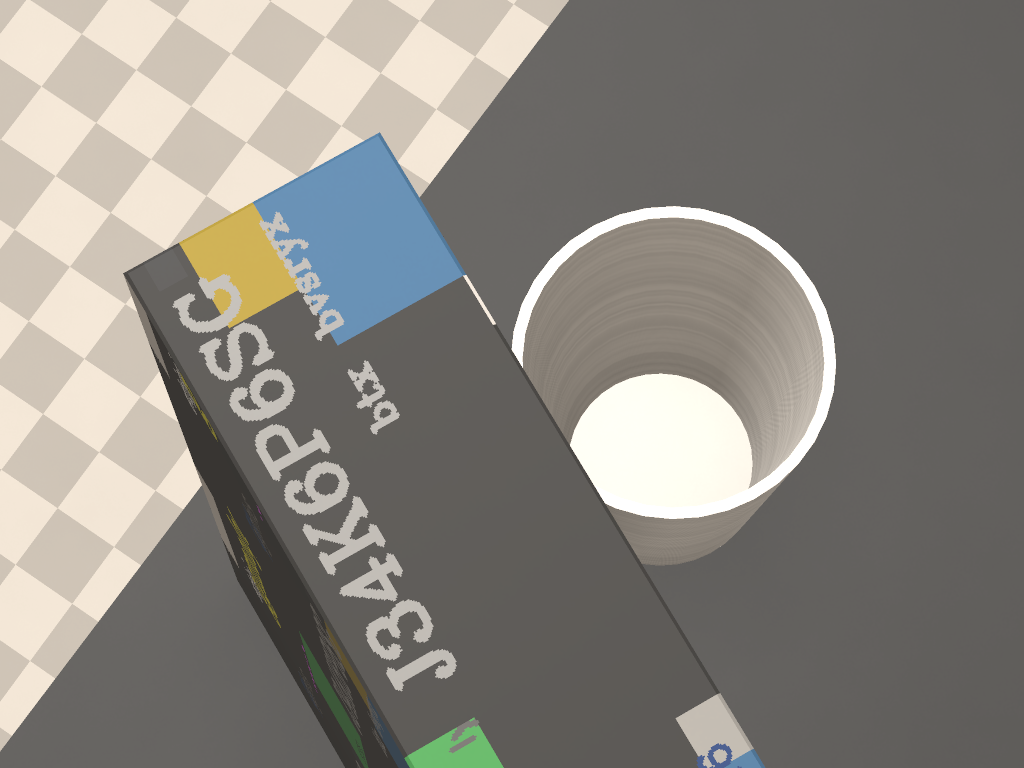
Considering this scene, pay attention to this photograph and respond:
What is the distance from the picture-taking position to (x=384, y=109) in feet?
5.50

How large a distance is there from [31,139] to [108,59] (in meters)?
0.05

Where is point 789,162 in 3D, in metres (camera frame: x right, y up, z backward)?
(0.080, 0.064, -1.052)

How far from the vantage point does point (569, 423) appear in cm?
101.6

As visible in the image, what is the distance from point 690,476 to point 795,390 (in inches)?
2.81

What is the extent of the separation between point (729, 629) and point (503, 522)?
0.982 feet

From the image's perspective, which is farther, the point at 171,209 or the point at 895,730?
the point at 171,209

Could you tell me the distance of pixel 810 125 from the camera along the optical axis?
1055 mm

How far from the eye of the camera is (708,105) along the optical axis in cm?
105.6

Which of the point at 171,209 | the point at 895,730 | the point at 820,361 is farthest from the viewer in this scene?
the point at 171,209

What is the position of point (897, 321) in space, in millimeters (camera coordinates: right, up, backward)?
(110, 18, -1038)

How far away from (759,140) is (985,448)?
11.1cm

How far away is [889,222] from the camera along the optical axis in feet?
3.43

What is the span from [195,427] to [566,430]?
0.776ft

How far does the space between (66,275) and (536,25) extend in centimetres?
24.7

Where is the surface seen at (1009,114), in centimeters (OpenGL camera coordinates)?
(14.5, 7.8, -105.5)

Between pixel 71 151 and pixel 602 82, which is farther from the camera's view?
pixel 71 151

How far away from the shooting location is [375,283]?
0.74m

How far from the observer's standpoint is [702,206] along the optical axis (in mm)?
1048

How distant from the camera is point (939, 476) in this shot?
1026 mm

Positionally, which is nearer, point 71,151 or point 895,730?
point 895,730

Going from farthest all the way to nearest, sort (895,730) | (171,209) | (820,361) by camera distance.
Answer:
(171,209) > (895,730) > (820,361)

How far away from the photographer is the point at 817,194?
3.441ft
